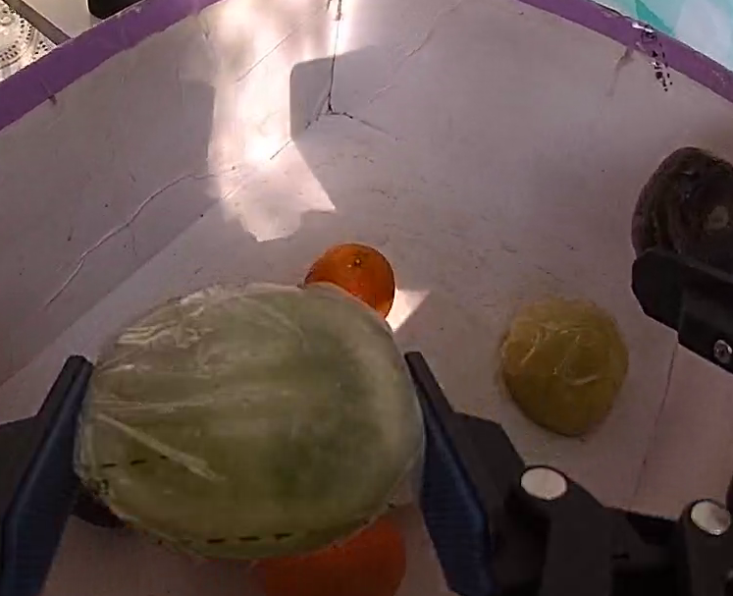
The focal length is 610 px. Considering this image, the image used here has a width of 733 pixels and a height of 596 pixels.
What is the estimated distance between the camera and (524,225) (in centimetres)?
31.9

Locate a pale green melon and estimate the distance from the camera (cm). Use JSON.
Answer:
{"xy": [251, 422], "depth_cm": 9.8}

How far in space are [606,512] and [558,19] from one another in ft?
0.846

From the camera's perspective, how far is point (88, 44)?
7.18 inches

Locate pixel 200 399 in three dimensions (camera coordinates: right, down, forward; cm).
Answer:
(-2.8, 1.8, 10.0)

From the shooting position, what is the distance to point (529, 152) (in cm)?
31.6

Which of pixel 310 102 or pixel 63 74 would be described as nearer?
pixel 63 74

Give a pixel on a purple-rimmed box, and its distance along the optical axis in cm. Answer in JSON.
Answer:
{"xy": [94, 34], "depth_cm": 18.4}

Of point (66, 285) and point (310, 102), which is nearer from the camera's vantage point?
point (66, 285)

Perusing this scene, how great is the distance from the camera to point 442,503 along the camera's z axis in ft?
0.306

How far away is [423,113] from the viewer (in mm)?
332

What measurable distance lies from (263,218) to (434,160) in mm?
108

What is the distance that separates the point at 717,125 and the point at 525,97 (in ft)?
0.343

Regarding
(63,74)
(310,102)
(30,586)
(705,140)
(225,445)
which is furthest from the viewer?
(310,102)

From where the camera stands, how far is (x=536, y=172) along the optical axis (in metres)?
0.320

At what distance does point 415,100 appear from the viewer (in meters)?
0.329

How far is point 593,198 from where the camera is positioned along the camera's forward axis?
0.312m

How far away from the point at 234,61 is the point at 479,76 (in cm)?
13.1

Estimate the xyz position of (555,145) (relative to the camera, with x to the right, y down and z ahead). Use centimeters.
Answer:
(10.4, -7.7, 30.7)

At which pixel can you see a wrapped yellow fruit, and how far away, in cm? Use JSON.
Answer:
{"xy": [565, 368], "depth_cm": 23.5}
